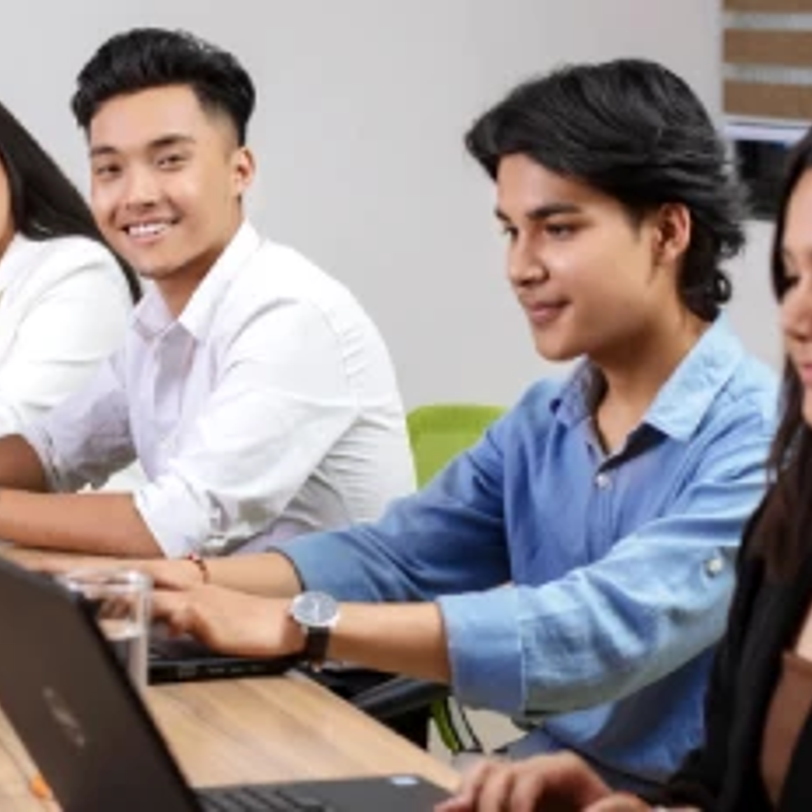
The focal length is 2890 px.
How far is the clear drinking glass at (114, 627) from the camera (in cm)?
199.4
